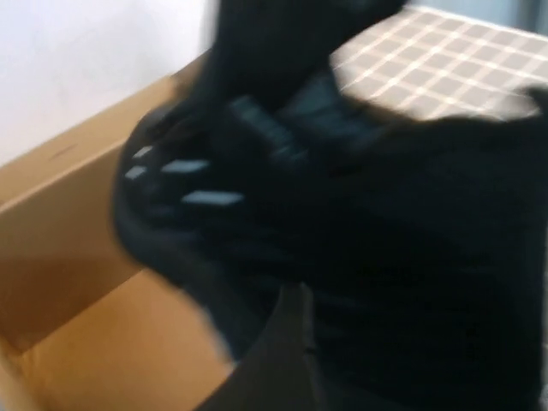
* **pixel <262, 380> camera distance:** 7 centimeters
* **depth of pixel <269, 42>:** 17 centimeters
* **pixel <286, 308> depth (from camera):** 10 centimeters
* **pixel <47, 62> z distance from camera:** 51 centimeters
